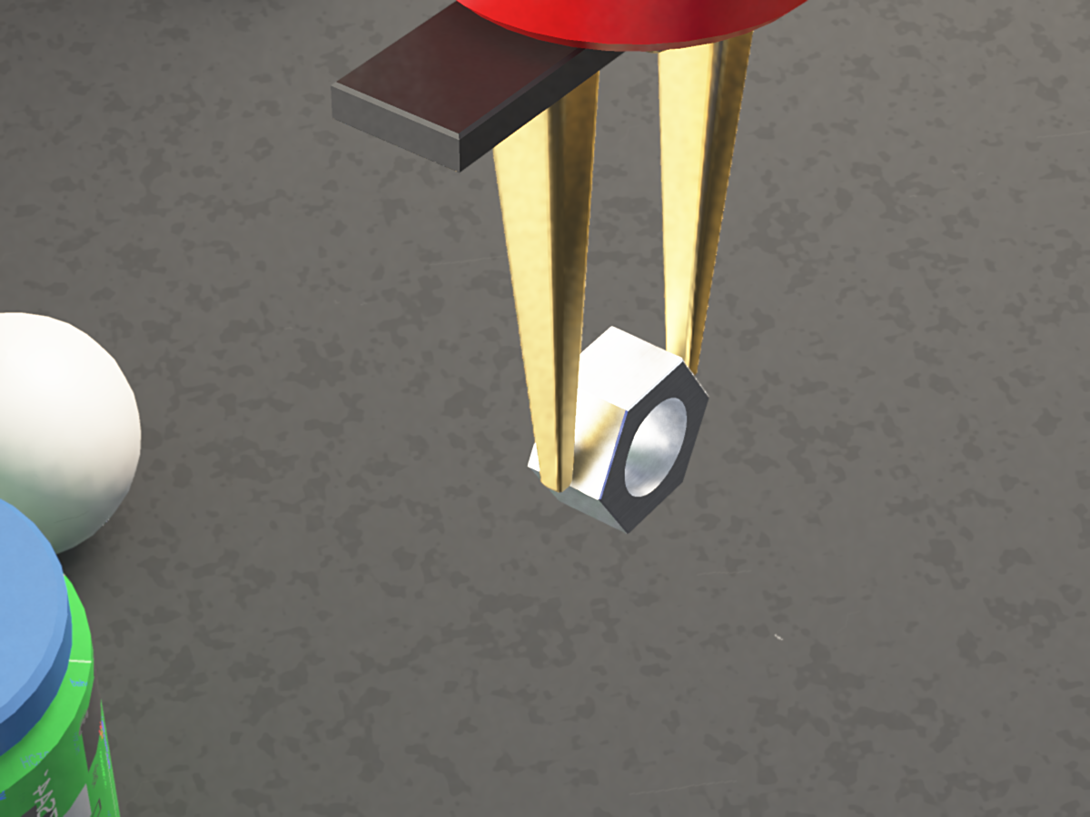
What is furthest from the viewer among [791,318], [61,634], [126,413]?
[791,318]

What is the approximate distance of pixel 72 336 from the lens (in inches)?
32.86

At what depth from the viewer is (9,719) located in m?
0.690

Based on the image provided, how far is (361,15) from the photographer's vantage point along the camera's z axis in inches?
39.52

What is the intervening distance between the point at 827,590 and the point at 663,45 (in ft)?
1.509

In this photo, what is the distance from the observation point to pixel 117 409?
83.1cm

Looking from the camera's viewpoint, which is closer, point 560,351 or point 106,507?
point 560,351

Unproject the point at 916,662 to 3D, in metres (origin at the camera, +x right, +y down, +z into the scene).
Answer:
(0.100, 0.068, 0.842)

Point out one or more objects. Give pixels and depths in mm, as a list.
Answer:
- nut (630, 429): 477 mm

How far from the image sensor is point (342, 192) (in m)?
0.953

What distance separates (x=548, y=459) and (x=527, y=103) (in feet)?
0.263

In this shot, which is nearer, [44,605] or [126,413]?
[44,605]

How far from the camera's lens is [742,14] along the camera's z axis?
41.1 centimetres

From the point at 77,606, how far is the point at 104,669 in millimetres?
110

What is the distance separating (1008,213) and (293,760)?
0.942ft

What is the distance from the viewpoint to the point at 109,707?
2.719 feet

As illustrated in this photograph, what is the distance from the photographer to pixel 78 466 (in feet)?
2.690

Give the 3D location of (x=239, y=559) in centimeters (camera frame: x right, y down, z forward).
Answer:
(-8.4, 4.1, 86.1)
